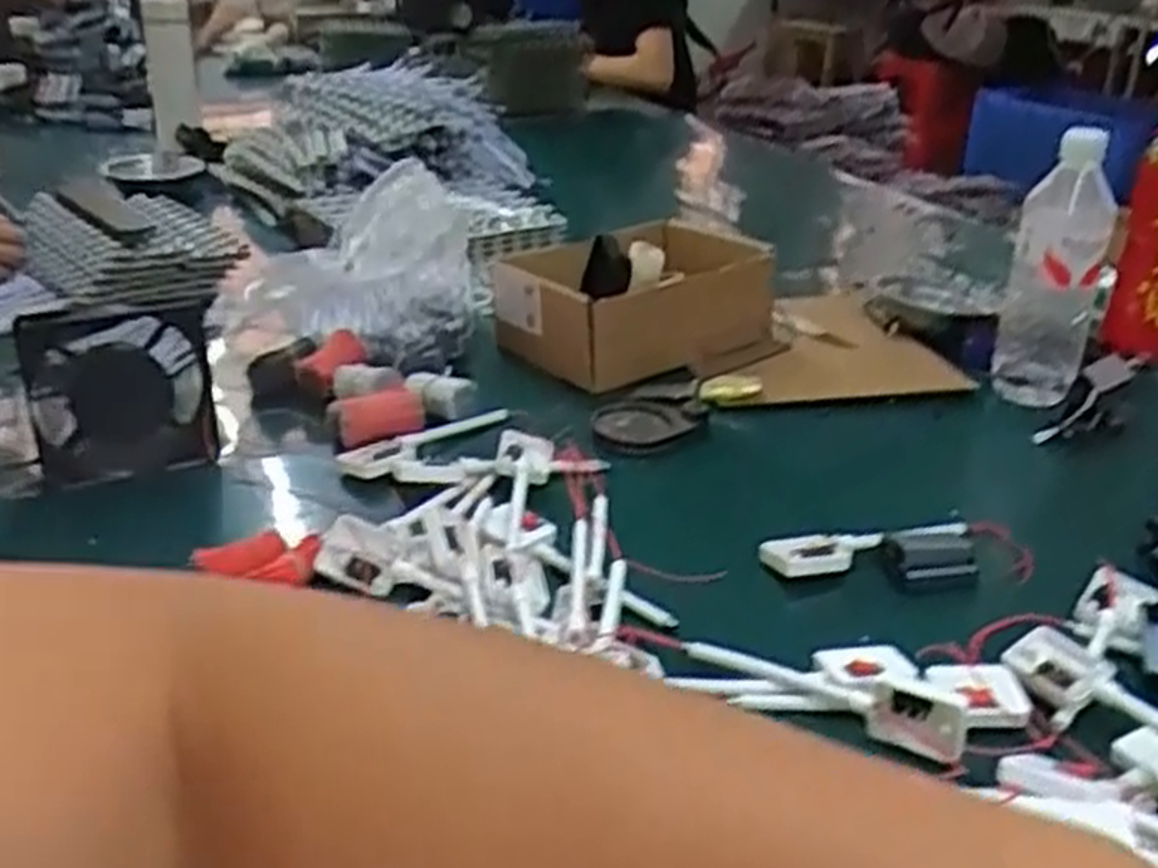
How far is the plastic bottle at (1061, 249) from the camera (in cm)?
94.9
